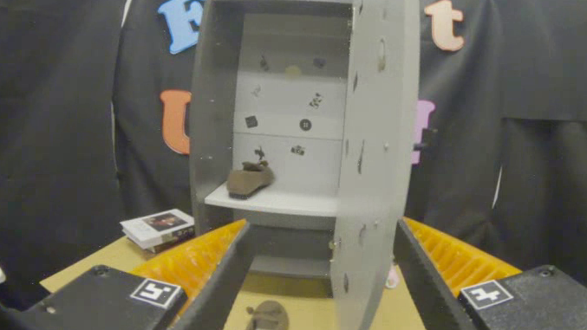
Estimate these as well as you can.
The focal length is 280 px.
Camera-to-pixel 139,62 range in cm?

114.8 centimetres

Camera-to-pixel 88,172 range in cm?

107.4 centimetres

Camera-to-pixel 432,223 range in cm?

117.0 centimetres

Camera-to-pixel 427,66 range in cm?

103.5 centimetres

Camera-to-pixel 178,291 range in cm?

8.4 centimetres

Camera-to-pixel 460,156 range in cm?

108.5 centimetres

